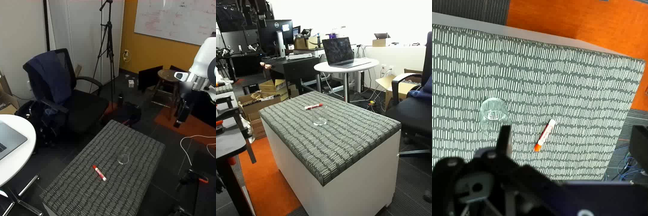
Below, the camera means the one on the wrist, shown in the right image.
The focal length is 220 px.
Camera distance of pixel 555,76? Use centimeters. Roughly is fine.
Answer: ~64cm
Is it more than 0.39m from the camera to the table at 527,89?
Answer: yes
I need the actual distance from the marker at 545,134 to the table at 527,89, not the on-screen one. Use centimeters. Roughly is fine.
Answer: ~16cm
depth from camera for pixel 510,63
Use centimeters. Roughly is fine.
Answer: ~59cm
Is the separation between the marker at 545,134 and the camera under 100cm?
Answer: yes
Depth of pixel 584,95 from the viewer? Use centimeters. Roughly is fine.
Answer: ~69cm
